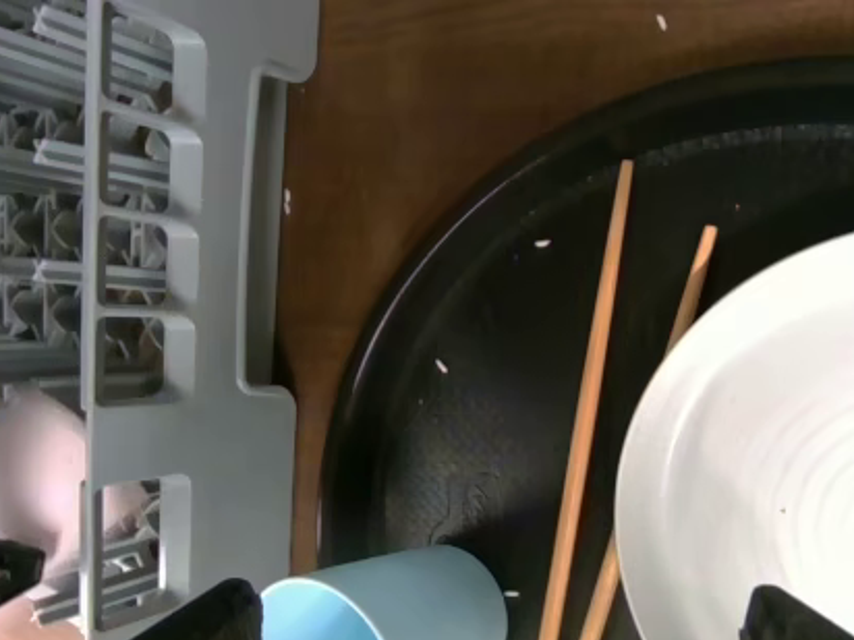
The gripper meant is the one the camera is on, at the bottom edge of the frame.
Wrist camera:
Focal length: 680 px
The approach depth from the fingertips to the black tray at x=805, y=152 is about 15.6 centimetres.
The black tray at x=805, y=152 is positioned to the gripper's right.
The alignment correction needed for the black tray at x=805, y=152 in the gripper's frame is 9.9 centimetres right and 4.6 centimetres up.
